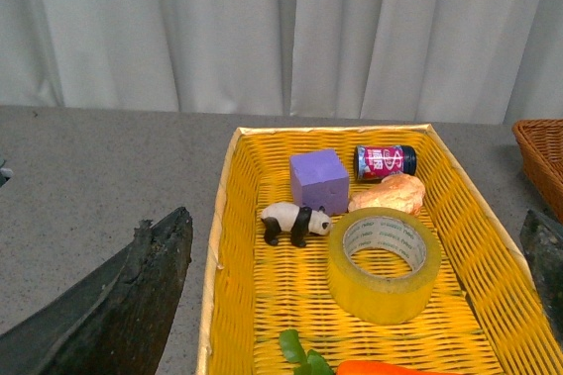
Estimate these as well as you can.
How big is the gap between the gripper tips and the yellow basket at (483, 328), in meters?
0.340

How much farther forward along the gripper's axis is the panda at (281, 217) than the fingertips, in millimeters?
257

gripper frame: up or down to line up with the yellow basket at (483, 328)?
down

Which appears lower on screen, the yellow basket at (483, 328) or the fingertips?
the yellow basket at (483, 328)

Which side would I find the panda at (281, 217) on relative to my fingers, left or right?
left

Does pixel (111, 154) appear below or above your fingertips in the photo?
above

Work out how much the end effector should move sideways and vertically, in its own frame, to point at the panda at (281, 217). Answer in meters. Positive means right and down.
[-0.048, 0.211]

